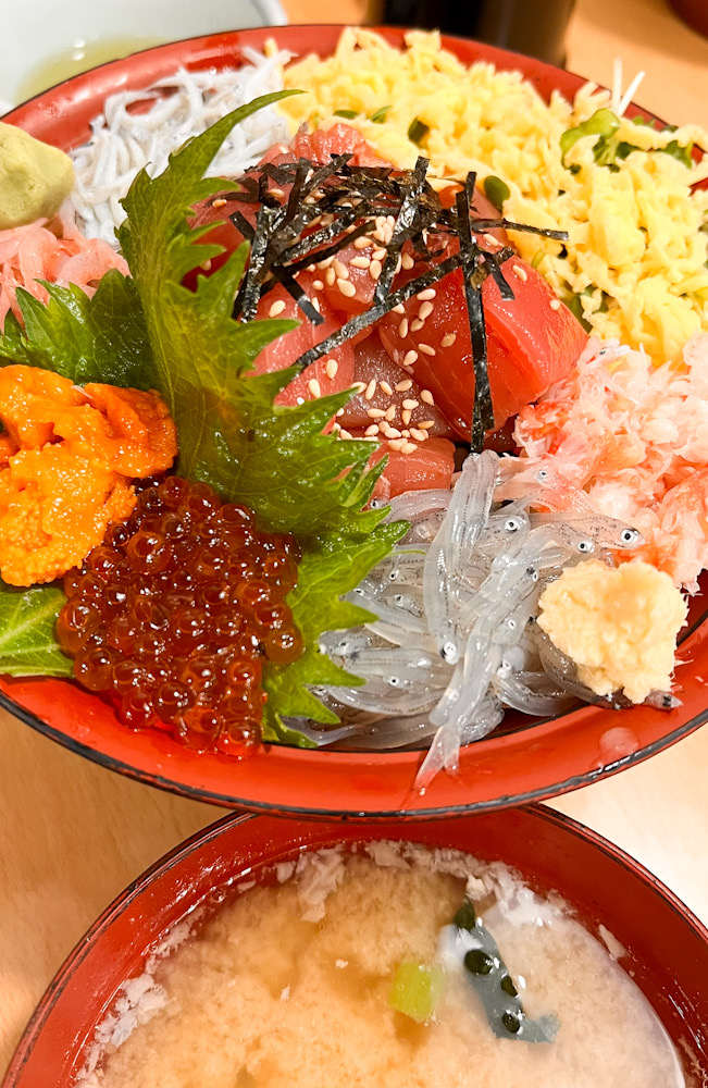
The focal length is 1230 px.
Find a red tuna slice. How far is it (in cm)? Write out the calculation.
Pixel: (511, 342)
Edges: (387, 350), (585, 335)
Size in pixels = sqrt((585 - 387)**2 + (350 - 335)**2) = 199 px
Real size ~ 4.0 cm
Depth = focal length * real size / size in pixels = 1230 * 4.0 / 199 = 24.7 cm
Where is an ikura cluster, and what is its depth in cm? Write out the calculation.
Pixel: (183, 616)
Edges: (176, 477), (191, 746)
Size in pixels = sqrt((191 - 176)**2 + (746 - 477)**2) = 269 px
Real size ~ 4.7 cm
Depth = focal length * real size / size in pixels = 1230 * 4.7 / 269 = 21.5 cm
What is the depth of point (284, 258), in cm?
23.1
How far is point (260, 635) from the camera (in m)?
0.215
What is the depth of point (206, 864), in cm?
23.7
